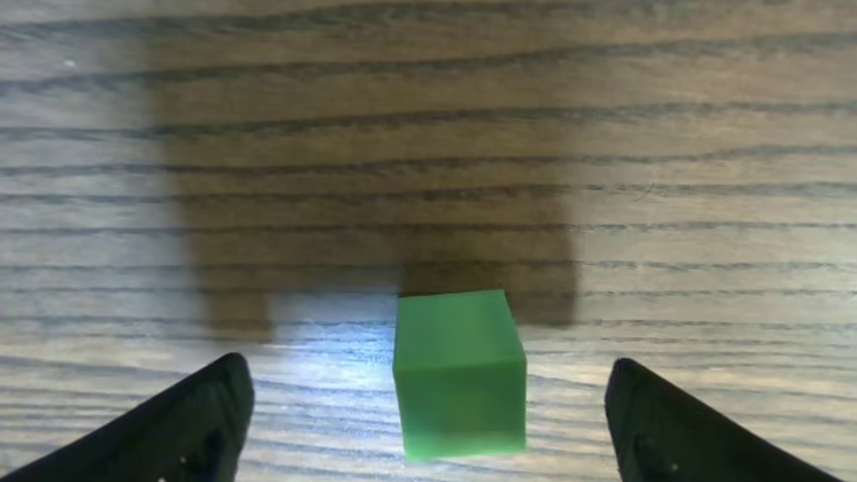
From this photo, how wide is the small green cube at pixel [459, 372] in cm? Roughly is fine.
3 cm

How far into the scene is the small green cube at pixel [459, 372], counting from the camera?
(1) 2 cm (2) 9 cm (3) 5 cm (4) 3 cm
2

